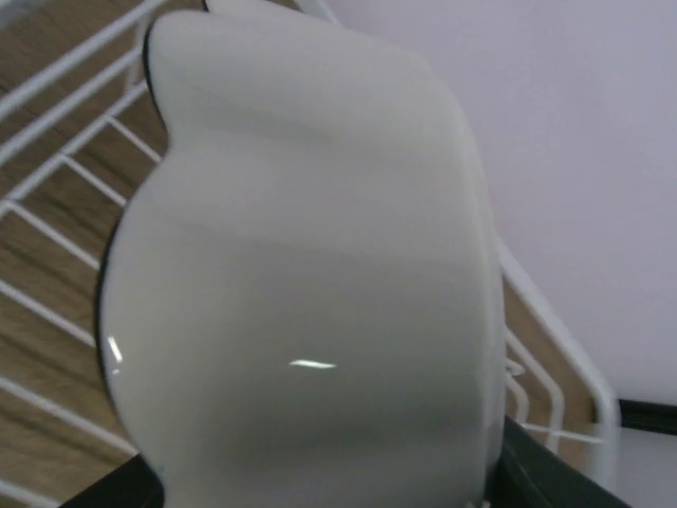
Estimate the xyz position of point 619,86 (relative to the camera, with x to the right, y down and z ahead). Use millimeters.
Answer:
(195, -115, 281)

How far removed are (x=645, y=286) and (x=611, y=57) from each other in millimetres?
243

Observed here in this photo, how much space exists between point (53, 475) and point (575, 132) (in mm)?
396

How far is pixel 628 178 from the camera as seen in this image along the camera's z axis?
1.075ft

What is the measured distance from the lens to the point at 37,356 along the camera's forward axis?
0.19 m

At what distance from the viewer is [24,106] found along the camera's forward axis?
20.0cm

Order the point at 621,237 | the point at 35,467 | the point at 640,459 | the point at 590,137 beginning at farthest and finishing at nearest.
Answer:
the point at 640,459
the point at 621,237
the point at 590,137
the point at 35,467

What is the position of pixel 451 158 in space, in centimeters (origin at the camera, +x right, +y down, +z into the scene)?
(9.7, -8.1, 34.9)

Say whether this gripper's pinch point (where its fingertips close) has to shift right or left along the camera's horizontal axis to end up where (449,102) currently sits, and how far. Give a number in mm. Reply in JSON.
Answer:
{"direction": "right", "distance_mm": 89}

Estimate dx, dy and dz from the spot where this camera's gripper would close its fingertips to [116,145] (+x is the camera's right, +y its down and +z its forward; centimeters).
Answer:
(-12.2, -9.4, 12.9)

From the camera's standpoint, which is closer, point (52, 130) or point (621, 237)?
point (52, 130)

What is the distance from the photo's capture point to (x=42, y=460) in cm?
18.5

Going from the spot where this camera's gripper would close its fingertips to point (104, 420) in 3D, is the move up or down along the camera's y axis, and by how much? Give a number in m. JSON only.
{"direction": "down", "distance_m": 0.048}

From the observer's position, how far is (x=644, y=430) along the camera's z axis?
1.813 feet

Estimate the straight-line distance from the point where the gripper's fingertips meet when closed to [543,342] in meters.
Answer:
0.48

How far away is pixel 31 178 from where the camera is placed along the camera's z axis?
0.647 feet

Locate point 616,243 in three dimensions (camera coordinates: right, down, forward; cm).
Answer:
(26.1, -0.9, 38.2)

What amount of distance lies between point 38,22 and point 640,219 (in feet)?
1.46

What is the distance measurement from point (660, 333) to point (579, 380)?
13.9cm

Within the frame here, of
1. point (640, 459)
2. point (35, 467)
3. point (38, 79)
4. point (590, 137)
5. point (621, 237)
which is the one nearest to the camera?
point (35, 467)

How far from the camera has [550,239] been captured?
41.5cm

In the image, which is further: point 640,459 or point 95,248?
point 640,459

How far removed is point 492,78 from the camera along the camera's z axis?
0.32 metres

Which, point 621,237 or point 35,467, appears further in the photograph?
point 621,237

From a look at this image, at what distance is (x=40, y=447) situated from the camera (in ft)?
0.61

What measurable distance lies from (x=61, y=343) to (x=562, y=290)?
47.2cm
